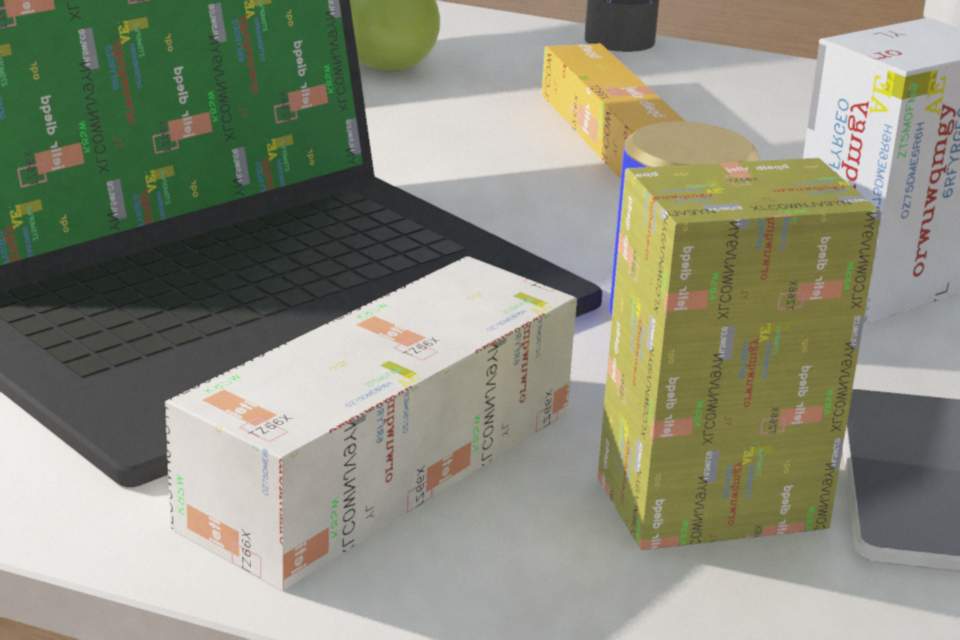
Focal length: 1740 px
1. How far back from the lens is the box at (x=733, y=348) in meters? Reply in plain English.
Somewhere near 0.757 meters.
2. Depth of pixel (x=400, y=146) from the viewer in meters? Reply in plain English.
It's 1.231 meters away.
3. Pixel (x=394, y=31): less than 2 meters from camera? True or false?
true
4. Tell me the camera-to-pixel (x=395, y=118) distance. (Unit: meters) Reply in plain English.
Maybe 1.280 meters.
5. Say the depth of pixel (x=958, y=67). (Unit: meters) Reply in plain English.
It's 0.968 meters away.
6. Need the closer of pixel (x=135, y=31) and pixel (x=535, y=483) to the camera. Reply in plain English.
Pixel (x=535, y=483) sits closer.
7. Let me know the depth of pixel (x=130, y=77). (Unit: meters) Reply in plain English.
1.021 meters, roughly.
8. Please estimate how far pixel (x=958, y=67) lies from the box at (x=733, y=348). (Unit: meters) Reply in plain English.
roughly 0.303 meters
